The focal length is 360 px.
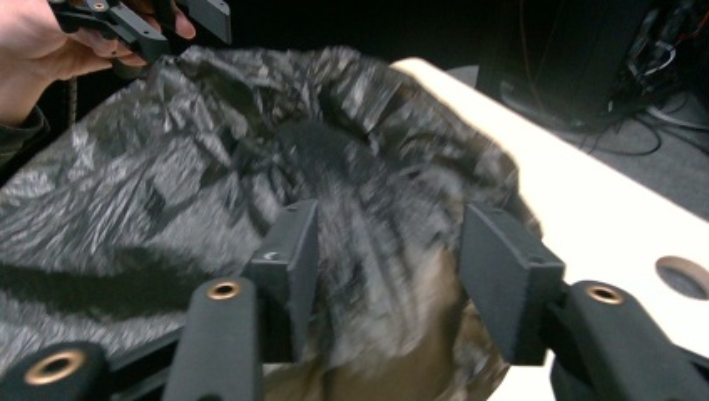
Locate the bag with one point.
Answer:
(276, 167)

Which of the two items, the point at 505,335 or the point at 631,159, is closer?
the point at 505,335

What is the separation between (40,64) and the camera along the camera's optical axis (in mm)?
296

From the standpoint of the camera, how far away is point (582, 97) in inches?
60.22

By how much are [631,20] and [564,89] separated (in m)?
0.325

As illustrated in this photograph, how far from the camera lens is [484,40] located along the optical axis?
5.240 feet

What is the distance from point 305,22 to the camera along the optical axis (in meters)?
1.172

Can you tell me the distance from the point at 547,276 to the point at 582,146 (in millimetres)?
1792

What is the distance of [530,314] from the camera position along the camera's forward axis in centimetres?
7.0

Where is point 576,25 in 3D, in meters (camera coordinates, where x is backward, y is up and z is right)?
(-1.394, 0.675, 0.858)

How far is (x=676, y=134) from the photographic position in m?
1.583

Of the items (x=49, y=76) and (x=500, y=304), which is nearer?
(x=500, y=304)

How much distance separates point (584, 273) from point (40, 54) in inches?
19.96

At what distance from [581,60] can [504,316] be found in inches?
68.55

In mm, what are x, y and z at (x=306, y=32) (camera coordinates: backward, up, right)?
(-1193, 553, -155)

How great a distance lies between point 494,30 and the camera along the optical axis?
5.048ft

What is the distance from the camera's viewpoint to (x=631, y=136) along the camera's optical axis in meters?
1.591

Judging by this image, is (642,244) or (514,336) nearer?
(514,336)
